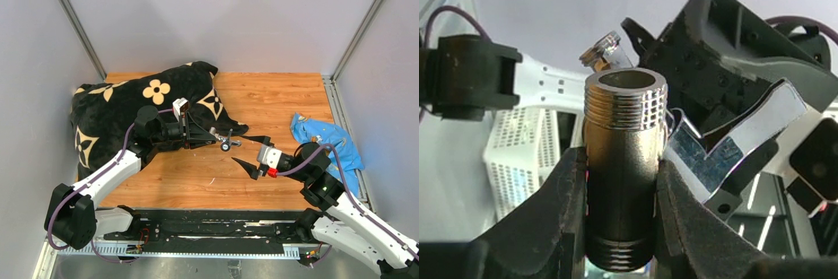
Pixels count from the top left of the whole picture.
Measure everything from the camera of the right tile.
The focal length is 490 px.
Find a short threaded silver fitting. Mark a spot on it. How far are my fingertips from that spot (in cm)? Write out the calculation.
Where the fingertips would meet: at (623, 161), depth ≈ 14.9 cm
Short threaded silver fitting: at (623, 164), depth ≈ 11.7 cm
Ahead = object depth - fingertip depth = 11.7 - 14.9 = -3.2 cm
Right of the fingertips ≈ 0.0 cm
Down from the fingertips ≈ -0.3 cm
Total distance = √(ahead² + right² + down²) = √((-3.2)² + 0.0² + (-0.3)²) = 3.2 cm
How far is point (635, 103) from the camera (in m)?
0.11
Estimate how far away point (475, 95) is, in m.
0.49
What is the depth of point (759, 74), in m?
0.23
